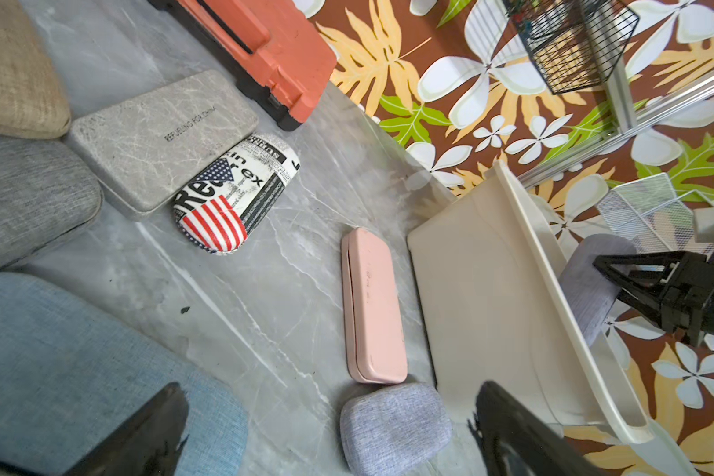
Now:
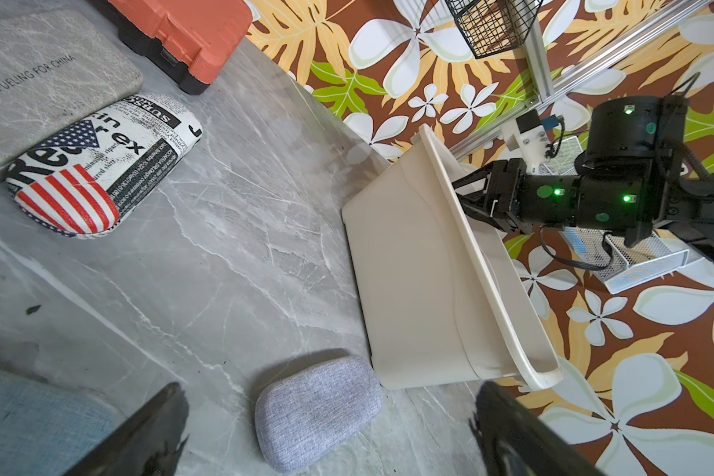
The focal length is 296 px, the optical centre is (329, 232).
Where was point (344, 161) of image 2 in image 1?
[404, 187]
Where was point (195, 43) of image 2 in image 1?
[297, 89]
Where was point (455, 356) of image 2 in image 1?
[531, 396]
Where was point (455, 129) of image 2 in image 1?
[521, 160]
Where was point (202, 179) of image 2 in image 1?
[295, 206]
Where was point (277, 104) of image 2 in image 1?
[351, 136]
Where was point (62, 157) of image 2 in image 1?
[210, 189]
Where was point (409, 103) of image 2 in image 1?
[473, 133]
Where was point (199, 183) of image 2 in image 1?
[292, 209]
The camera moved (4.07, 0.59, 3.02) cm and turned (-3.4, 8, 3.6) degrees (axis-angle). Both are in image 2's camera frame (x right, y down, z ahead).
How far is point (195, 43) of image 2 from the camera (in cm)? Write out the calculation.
Match in image 1: (297, 89)
Lens distortion: small, but non-square pixels can throw off triangulation
Estimated depth ≈ 30.0 cm
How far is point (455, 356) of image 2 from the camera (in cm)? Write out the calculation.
Match in image 1: (531, 396)
Lens distortion: small, but non-square pixels can throw off triangulation
Estimated depth ≈ 30.7 cm
